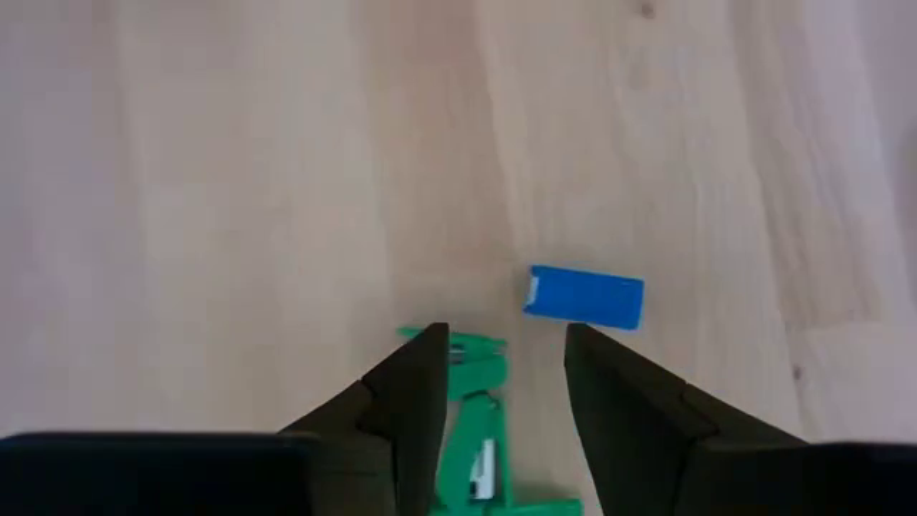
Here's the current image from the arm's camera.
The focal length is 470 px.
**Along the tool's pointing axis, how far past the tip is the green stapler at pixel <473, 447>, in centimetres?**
3.6

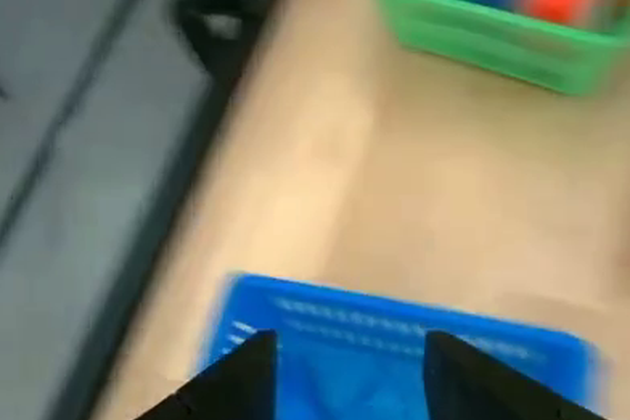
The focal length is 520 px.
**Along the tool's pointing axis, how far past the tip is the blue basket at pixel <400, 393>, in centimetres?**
11.9

